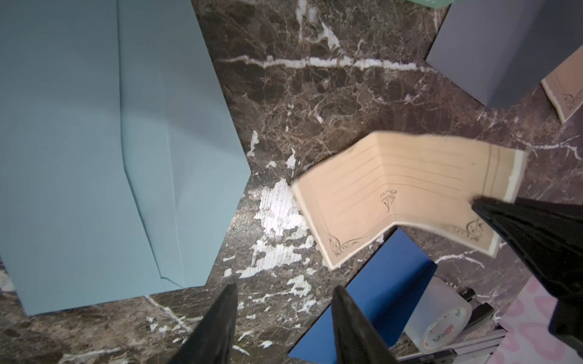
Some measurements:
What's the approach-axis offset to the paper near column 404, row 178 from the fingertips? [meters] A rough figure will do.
About 0.12m.
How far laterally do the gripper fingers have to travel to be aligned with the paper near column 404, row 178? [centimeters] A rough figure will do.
12cm to the right to line up with the paper near column 404, row 178.
